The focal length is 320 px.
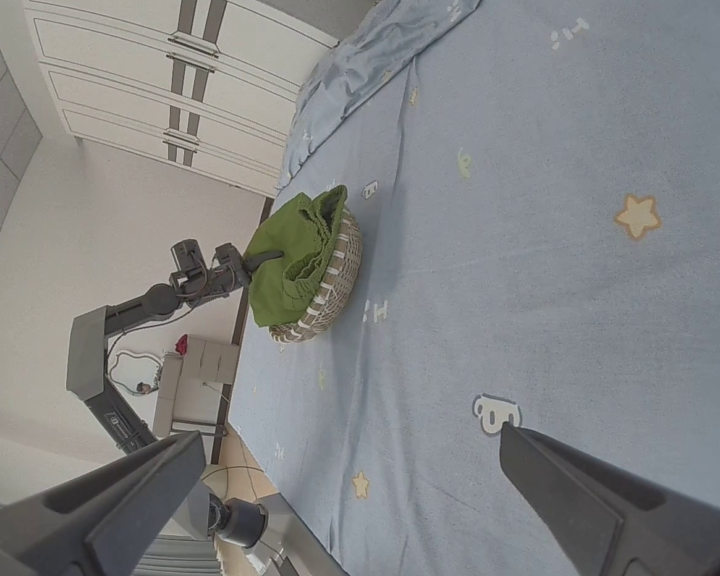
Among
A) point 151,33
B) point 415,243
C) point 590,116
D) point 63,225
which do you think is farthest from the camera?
point 63,225

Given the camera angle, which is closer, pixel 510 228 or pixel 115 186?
pixel 510 228

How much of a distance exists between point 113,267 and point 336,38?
3.025 metres

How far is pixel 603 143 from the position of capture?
0.226m

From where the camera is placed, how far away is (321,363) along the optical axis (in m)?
0.570

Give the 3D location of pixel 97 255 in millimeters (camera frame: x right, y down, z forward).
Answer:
(-2646, -317, 2632)

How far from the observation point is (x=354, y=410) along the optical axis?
0.448 m

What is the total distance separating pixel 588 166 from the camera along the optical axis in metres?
0.237

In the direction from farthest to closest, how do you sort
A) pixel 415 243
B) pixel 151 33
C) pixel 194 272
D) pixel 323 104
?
pixel 151 33 → pixel 323 104 → pixel 194 272 → pixel 415 243

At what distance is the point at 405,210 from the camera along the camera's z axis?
1.529 ft

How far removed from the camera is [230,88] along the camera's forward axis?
1353 millimetres

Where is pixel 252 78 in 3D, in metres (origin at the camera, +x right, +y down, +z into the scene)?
(-0.501, -0.991, 1.294)

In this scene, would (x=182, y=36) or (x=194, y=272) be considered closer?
(x=194, y=272)

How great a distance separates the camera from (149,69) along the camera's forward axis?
120.4cm

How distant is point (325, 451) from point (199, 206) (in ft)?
10.940

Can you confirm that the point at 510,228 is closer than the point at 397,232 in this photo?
Yes

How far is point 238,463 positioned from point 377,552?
3098 millimetres

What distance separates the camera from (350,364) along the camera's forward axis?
0.489m

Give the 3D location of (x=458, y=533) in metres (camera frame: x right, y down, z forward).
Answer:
(0.095, 0.231, 0.252)

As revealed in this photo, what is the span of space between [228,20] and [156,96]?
2.439 ft

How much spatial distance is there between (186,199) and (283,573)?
136.81 inches

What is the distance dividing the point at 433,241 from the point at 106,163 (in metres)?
3.804

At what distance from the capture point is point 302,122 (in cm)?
100.5
